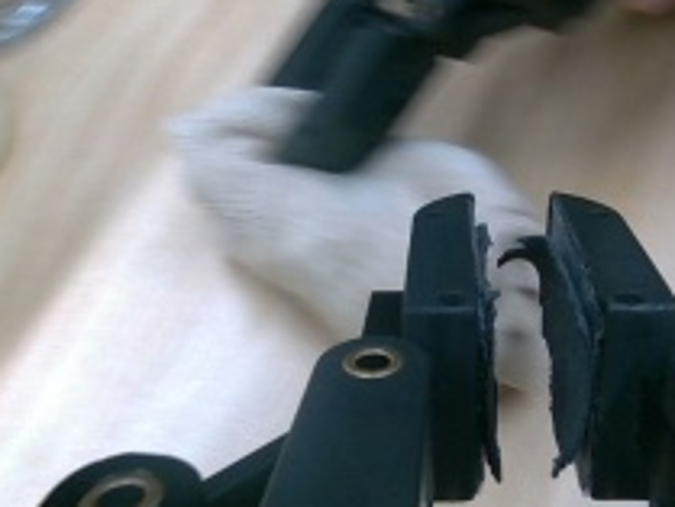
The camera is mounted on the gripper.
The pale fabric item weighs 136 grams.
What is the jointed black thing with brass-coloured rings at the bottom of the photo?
A robot gripper
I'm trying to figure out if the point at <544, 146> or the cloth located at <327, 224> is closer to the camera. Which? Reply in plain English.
The nearer one is the cloth located at <327, 224>.
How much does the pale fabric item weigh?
The pale fabric item weighs 136 grams.
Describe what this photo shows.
A black gripper with worn pads is in the foreground, above a pale wood-look surface. Behind it, a blurry piece of pale, soft fabric lies beneath another black mechanical part. The edge of a shiny round object shows in the top left corner.
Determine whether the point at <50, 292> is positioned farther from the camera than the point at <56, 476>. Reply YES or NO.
YES
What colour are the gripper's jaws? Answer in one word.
Black
